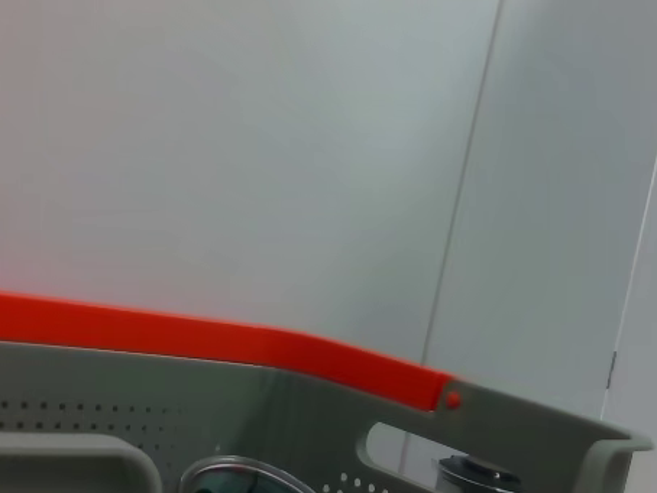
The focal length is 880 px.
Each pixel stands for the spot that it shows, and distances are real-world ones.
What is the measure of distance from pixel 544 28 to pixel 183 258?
0.415 metres

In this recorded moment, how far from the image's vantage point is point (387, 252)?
2.138 feet

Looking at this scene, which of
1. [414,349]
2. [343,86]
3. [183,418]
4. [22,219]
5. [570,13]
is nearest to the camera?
[22,219]

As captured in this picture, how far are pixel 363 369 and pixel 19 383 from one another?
192mm

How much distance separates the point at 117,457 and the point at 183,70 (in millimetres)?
346

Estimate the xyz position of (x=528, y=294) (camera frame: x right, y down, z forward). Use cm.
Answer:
(18.7, 4.5, 81.8)

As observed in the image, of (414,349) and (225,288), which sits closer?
(225,288)

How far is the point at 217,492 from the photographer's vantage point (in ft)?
1.281

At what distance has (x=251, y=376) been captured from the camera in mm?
532

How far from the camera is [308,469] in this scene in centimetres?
52.9

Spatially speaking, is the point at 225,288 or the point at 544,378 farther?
the point at 544,378

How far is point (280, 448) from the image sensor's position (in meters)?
0.535

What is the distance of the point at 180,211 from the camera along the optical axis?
1.673 feet

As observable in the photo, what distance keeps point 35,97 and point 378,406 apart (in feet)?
0.821

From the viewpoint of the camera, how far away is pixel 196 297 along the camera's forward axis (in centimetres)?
52.7

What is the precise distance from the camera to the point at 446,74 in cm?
67.0

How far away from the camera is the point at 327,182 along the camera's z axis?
1.949 ft

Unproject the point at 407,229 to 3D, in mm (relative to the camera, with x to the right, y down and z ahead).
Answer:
(60, -13, 665)

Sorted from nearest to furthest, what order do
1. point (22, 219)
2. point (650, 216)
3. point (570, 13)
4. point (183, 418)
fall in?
point (22, 219), point (183, 418), point (570, 13), point (650, 216)

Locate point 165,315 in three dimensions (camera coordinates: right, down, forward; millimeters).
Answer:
(-91, 39, 492)

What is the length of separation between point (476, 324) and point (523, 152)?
15.6 centimetres

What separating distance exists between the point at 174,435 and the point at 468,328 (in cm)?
32.2

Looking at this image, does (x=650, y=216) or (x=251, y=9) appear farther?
(x=650, y=216)
